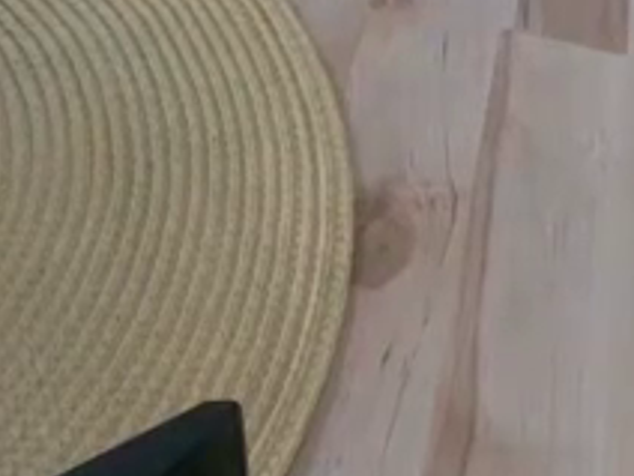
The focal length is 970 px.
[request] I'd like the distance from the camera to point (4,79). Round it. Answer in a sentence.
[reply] Point (4,79) has a depth from the camera of 30 cm.
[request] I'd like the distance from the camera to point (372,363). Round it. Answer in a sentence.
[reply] Point (372,363) has a depth from the camera of 25 cm.
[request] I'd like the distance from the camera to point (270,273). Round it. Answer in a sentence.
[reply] Point (270,273) has a depth from the camera of 26 cm.
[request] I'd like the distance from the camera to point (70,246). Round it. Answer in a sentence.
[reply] Point (70,246) has a depth from the camera of 27 cm.
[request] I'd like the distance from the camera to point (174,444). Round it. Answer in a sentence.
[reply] Point (174,444) has a depth from the camera of 10 cm.
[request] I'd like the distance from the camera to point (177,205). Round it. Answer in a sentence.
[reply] Point (177,205) has a depth from the camera of 28 cm.
